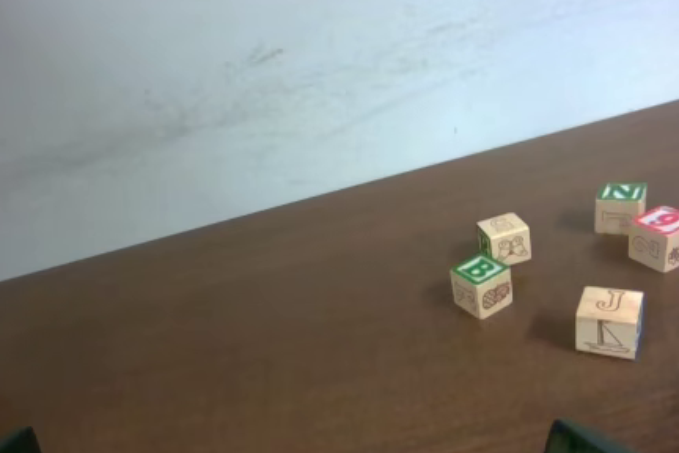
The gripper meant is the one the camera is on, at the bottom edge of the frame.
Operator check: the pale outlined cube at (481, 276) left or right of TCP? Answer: Right
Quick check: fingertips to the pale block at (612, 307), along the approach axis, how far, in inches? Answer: Roughly 7.3 inches
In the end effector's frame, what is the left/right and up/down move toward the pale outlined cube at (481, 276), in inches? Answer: 5.1 inches to the right and 3.5 inches down
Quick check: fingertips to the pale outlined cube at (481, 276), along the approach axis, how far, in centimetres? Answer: Roughly 24.7 centimetres
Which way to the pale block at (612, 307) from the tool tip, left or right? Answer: Right
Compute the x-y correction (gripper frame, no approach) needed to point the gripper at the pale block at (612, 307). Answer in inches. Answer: 7.2 inches to the right and 3.1 inches down
